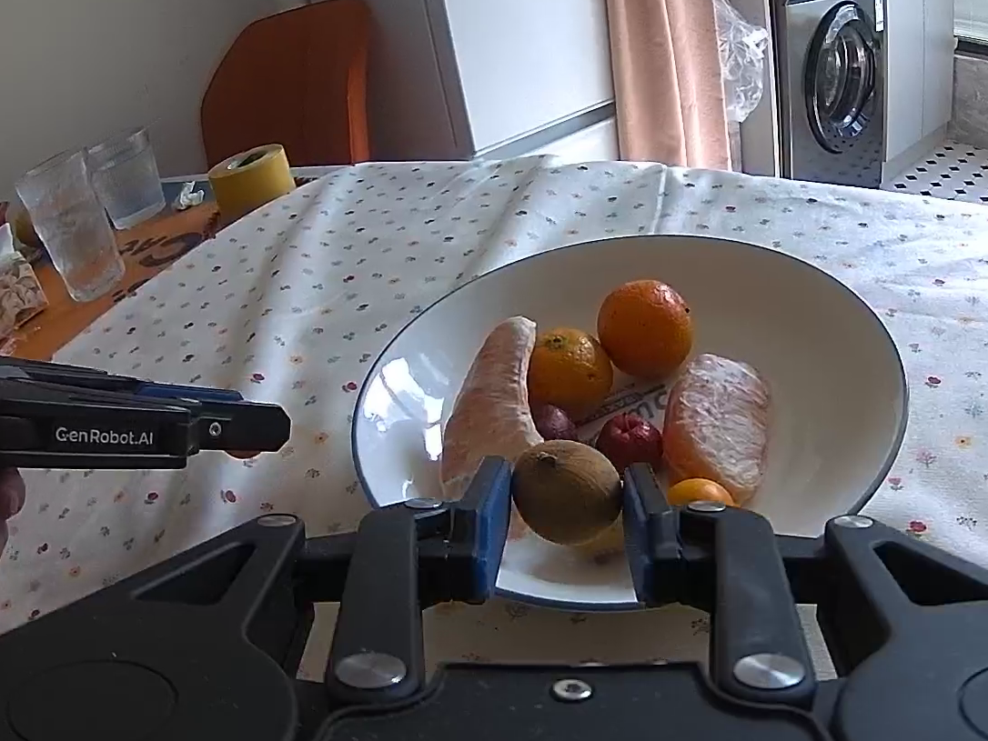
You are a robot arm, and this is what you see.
> I need the width of the bigger orange seen at (x=644, y=321).
0.039 m
> Farther one, the small red fruit seen at (x=630, y=440) or the brownish round fruit seen at (x=563, y=485)?
The small red fruit
> Range to the bowl seen at (x=766, y=308)?
0.293 m
> How far away from the viewer does the bigger orange seen at (x=644, y=321) sit?
0.274 m
